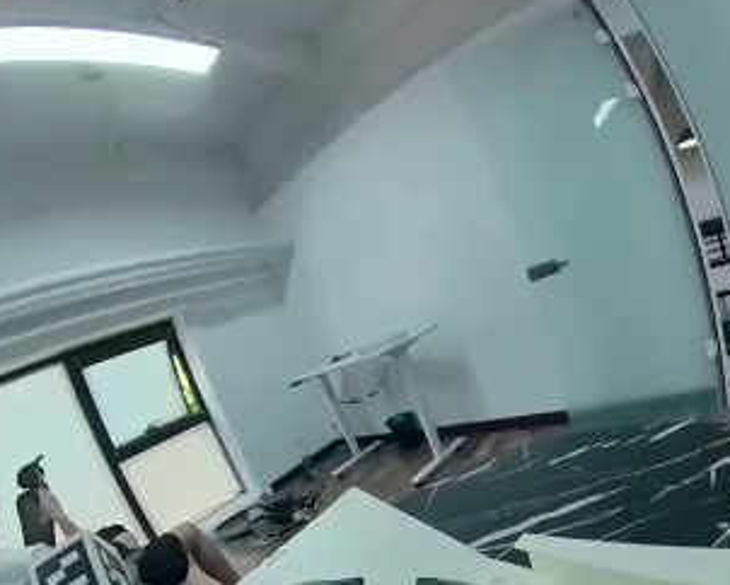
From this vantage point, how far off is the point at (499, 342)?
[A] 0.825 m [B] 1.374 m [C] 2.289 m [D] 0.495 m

[C]

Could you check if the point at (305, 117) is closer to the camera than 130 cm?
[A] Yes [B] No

[B]

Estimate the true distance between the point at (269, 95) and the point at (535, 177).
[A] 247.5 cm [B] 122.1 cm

[A]

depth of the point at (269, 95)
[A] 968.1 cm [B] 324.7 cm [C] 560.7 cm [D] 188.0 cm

[B]

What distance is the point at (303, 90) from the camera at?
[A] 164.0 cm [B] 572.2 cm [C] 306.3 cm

[C]

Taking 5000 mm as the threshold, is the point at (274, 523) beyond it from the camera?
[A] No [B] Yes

[A]

